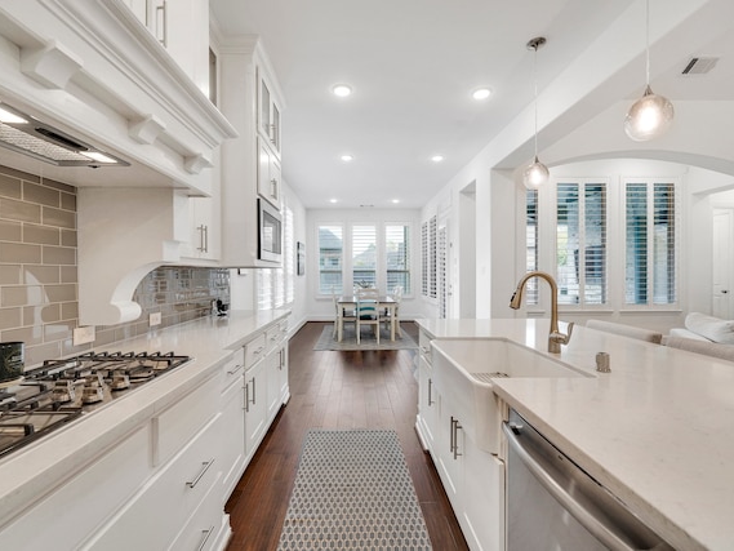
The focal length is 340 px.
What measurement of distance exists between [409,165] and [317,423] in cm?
383

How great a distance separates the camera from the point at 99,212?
142 cm

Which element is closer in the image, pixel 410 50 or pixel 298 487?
pixel 298 487

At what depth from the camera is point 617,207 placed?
5081 mm

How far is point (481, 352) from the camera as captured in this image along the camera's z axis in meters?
1.96

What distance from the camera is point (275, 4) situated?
6.51 ft

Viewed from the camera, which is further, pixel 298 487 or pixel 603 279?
pixel 603 279

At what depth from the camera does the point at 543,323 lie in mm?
2458

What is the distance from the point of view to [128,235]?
1405 millimetres

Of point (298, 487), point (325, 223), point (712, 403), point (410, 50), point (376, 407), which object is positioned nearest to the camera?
point (712, 403)

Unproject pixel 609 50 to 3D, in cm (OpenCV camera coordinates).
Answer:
(155, -143, 218)

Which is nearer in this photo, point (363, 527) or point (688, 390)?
point (688, 390)

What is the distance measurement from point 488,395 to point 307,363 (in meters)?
3.76

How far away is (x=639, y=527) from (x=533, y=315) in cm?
468

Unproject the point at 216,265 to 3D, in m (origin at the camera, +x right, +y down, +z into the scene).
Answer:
(-1.02, -0.07, 2.26)

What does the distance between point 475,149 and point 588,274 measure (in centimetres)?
257

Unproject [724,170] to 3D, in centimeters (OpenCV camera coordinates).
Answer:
(401, -117, 384)

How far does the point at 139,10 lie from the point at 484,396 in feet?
5.62

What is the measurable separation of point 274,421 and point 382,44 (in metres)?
2.94

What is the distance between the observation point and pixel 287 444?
2.42 metres

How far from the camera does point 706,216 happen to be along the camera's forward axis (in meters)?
5.01

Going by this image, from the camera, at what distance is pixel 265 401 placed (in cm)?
243

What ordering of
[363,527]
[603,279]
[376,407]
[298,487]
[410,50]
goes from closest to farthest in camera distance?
[363,527] → [298,487] → [410,50] → [376,407] → [603,279]
